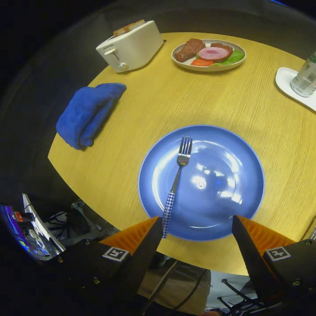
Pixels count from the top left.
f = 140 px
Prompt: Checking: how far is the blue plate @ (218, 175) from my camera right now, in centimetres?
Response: 21.6

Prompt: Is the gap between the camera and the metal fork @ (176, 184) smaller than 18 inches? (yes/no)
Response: yes

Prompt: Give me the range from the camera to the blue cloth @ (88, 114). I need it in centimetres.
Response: 29.5

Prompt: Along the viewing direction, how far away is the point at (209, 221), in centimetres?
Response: 20.5

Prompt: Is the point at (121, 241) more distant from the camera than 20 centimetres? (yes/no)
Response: no

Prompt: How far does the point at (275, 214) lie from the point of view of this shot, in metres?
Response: 0.168

